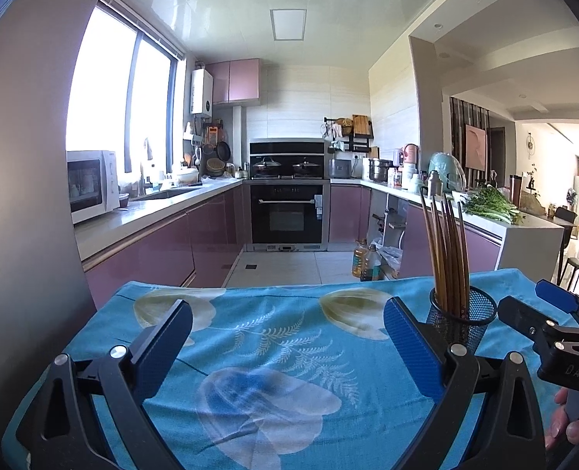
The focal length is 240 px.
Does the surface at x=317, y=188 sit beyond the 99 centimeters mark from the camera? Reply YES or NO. YES
